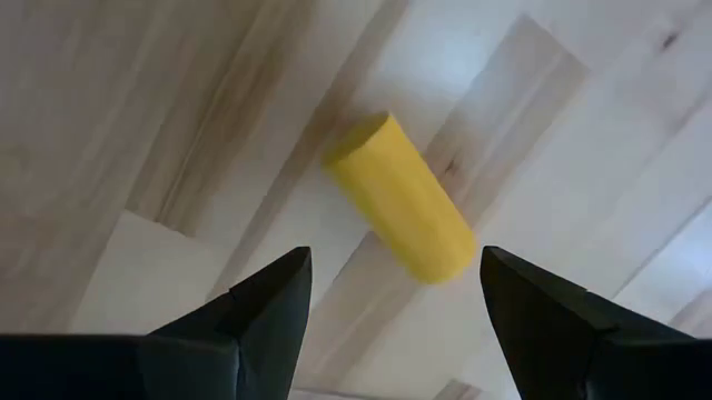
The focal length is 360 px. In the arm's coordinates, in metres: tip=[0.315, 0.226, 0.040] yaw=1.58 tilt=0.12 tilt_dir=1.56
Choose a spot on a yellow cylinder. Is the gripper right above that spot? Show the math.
Yellow cylinder: at (401, 211)
Spot straight below the gripper: (383, 236)
Error right in the image ≈ 0.005 m
Error up in the image ≈ 0.011 m
Image right, in the arm's axes = (cos(yaw), sin(yaw)) = (cos(1.58), sin(1.58)) = (-0.009, 1.000)
Image up, in the arm's axes = (-sin(yaw), cos(yaw)) = (-1.000, -0.009)
Move = error right · image right + error up · image up = 0.005 · (-0.009, 1.000) + 0.011 · (-1.000, -0.009) = (-0.011, 0.005) m
Target = tip + move = (0.315, 0.226) + (-0.011, 0.005) = (0.304, 0.231) m
Length of the move = √((-0.011)² + 0.005²) = 0.012 m
Lined up (within 0.02 m)? 0.012 < 0.02, so yes
